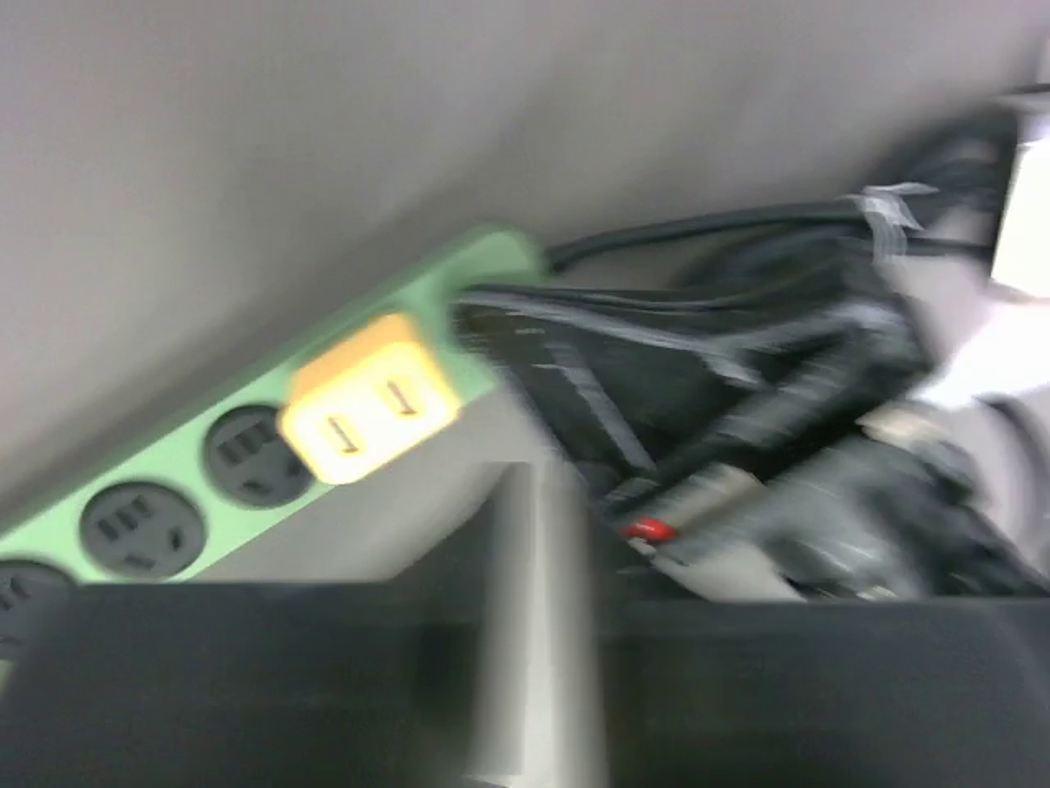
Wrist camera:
If we want the green power strip and the yellow adapter less likely to touch, which way should the yellow adapter be nudged sideways in the picture, left or right?
(A) right
(B) left
Answer:
(A)
Facing the camera, which way do I nudge the green power strip so it gets nearer the yellow adapter, my right or left?
(A) right
(B) left
Answer:
(B)
